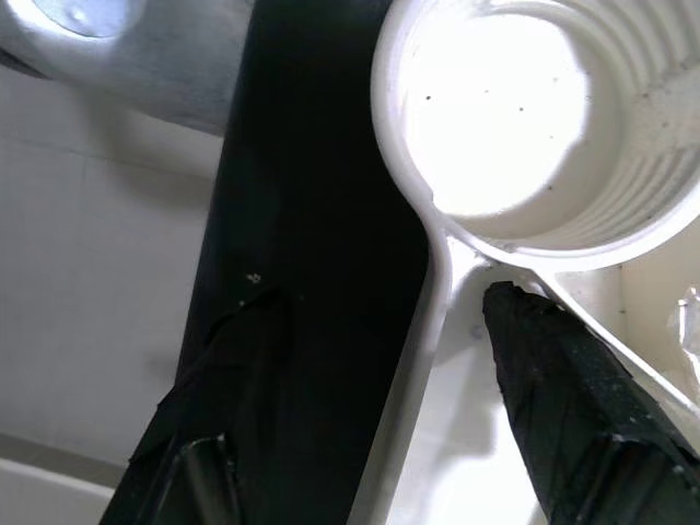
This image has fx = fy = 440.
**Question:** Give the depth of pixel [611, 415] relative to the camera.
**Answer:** 0.061 meters

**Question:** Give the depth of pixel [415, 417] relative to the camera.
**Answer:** 0.080 meters

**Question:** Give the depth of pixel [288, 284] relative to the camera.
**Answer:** 0.106 meters

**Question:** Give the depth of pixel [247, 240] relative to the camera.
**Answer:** 0.115 meters

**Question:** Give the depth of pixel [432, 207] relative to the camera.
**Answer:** 0.076 meters

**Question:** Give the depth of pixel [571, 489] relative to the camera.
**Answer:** 0.064 meters

